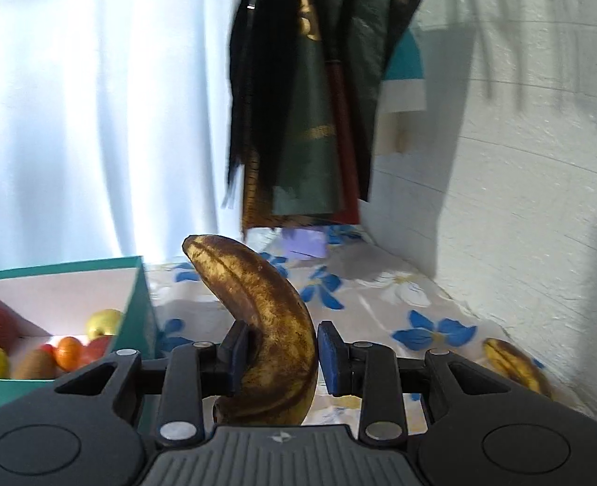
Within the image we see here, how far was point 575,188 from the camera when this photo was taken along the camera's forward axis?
280 millimetres

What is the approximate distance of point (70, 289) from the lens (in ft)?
1.199

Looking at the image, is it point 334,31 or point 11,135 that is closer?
point 334,31

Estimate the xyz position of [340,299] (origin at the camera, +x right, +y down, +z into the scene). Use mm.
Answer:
(59, 79, 483)

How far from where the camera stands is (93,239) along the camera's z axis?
1.763 ft

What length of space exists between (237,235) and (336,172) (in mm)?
345

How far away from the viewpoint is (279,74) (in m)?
0.325

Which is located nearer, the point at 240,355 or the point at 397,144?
the point at 240,355

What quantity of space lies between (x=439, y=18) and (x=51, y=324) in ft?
2.195

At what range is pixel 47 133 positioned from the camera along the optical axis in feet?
1.421

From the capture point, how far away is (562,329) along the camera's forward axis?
1.031 feet

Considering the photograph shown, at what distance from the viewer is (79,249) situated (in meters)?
0.532

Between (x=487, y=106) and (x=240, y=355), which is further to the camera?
(x=487, y=106)

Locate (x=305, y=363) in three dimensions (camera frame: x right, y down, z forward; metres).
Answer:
(0.002, 0.041, 0.114)

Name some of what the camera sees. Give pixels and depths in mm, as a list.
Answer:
- brown-spotted banana [266, 319]: 126 mm
- white brick-pattern wall [535, 211]: 334 mm
- box [140, 300]: 319 mm

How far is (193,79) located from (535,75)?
18.99 inches

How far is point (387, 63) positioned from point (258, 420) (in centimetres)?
33.8

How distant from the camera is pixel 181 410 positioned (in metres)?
0.061
